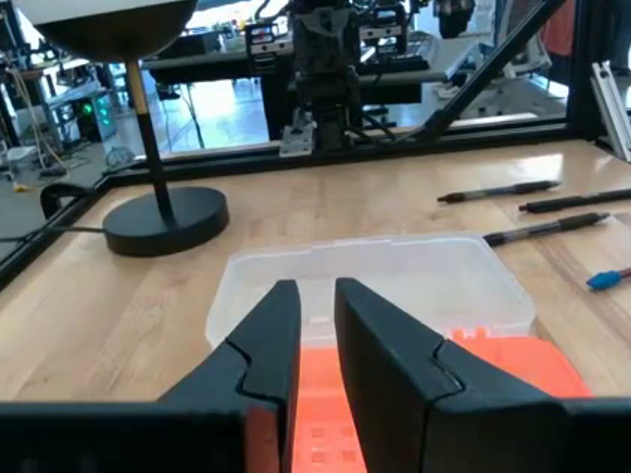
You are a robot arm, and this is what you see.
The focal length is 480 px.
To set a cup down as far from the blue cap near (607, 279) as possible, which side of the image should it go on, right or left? left
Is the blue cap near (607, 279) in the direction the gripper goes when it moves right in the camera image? yes
